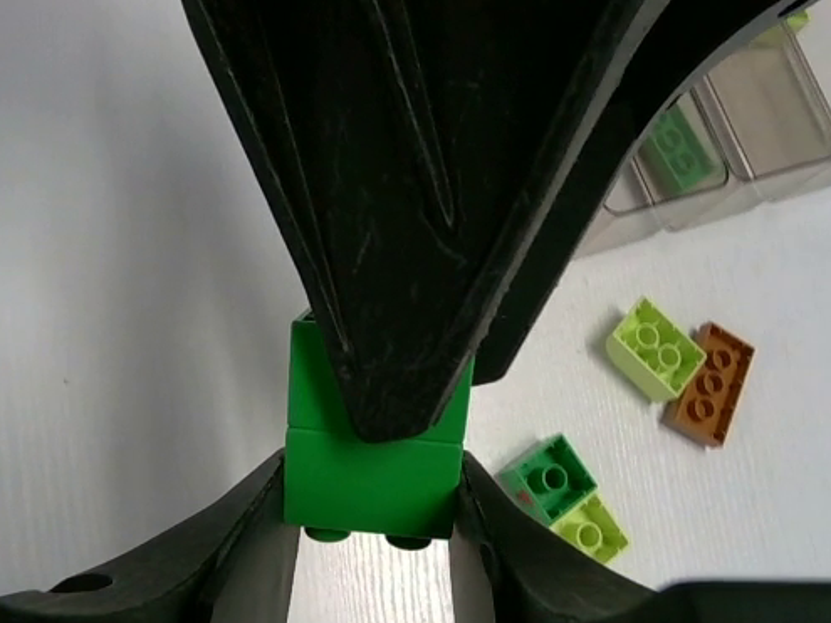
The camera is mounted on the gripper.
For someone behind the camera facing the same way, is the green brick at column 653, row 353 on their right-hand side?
yes

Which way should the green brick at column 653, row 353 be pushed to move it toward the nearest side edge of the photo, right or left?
right

